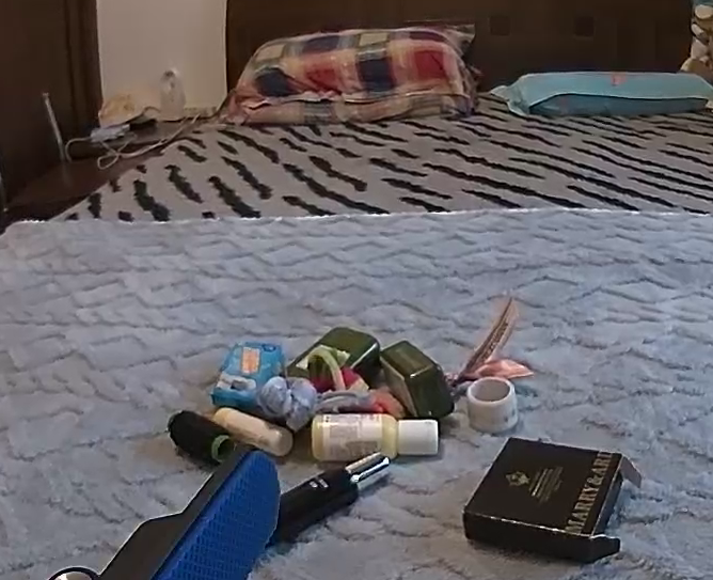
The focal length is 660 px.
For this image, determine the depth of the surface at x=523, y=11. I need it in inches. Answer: around 72.8 inches
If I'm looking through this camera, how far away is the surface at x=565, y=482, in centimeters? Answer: around 33.2 centimeters
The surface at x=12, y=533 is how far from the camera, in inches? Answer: around 14.5 inches
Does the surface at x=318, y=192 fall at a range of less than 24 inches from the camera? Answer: no
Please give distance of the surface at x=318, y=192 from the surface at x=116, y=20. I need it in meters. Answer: around 1.522 meters
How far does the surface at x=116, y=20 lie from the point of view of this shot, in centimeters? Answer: around 212.3 centimeters
